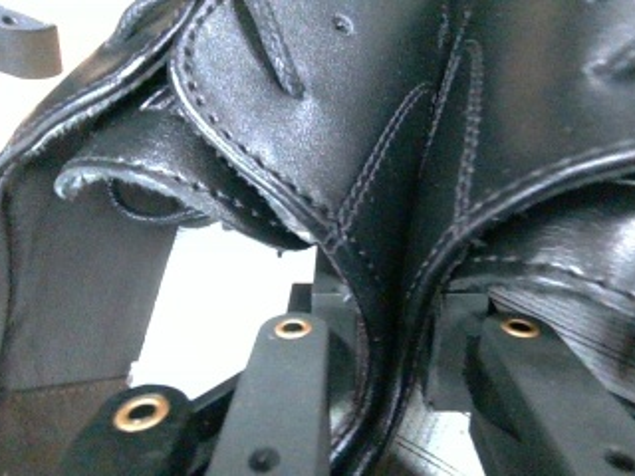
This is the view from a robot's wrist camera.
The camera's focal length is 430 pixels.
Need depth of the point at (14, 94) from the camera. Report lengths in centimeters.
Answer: I'd estimate 25 centimeters.
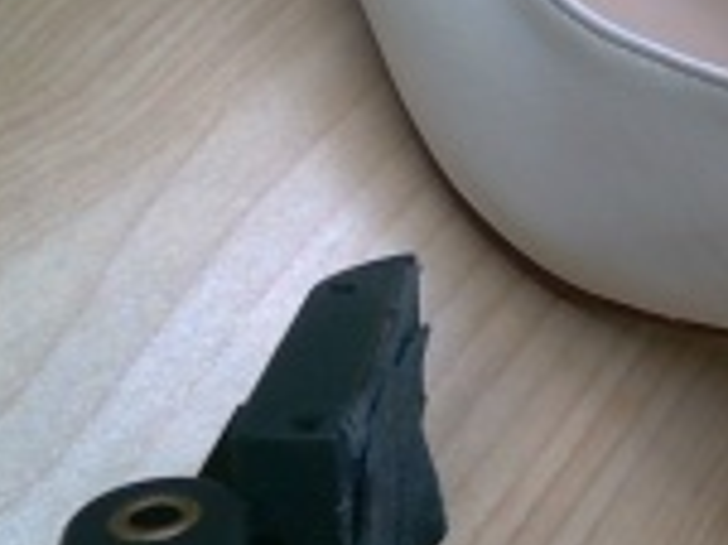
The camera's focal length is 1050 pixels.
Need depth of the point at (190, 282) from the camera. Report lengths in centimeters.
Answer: I'd estimate 15 centimeters.
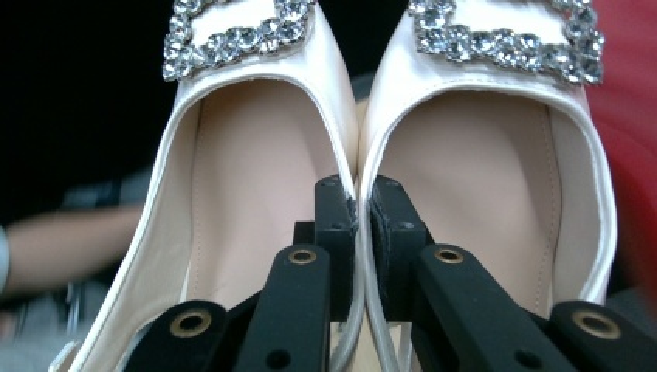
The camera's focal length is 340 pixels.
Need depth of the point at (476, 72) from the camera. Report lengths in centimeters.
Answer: I'd estimate 11 centimeters.
